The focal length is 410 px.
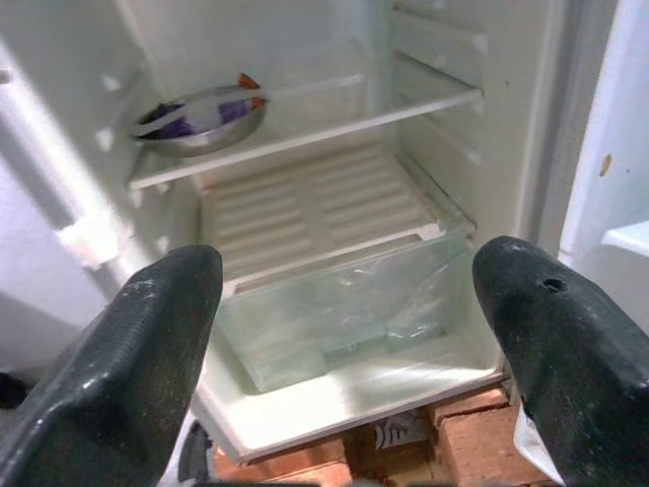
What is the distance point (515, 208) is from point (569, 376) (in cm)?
41.7

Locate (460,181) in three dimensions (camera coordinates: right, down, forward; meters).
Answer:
(0.180, -0.083, 0.551)

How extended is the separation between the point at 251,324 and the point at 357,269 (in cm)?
16.6

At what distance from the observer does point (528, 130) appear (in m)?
0.39

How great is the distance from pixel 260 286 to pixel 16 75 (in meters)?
0.33

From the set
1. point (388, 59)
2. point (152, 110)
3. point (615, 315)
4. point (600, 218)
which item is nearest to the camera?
point (615, 315)

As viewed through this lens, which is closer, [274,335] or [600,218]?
[600,218]

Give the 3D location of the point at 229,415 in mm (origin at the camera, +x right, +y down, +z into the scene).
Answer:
(-136, 243, 582)

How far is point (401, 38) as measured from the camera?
0.60 metres

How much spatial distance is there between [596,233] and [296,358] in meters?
0.47

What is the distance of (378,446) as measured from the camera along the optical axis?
0.81 meters

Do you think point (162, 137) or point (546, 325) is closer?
point (546, 325)

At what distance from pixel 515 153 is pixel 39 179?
429 millimetres

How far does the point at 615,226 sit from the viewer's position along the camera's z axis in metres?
0.28

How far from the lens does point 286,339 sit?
61.5 cm

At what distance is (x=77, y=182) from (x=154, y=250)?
0.407 ft

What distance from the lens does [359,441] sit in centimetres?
81.0

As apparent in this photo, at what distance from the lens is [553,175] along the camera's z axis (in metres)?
0.38

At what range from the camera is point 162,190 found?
0.52 meters

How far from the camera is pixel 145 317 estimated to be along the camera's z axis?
0.07 metres

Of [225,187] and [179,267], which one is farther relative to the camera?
[225,187]

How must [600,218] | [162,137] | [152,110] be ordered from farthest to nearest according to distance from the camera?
[152,110] → [162,137] → [600,218]

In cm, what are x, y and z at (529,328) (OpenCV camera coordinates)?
(3.8, 1.6, 7.7)
